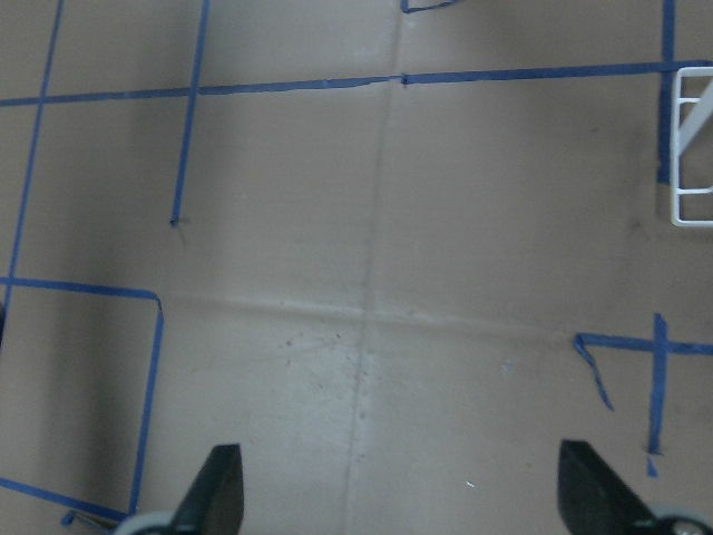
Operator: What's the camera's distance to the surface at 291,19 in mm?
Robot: 576mm
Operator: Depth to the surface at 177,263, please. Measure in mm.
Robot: 580mm
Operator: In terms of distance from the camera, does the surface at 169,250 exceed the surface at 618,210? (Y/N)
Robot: Y
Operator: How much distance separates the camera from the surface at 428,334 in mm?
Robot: 480mm
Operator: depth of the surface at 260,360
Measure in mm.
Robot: 531mm
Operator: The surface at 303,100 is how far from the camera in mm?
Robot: 556mm
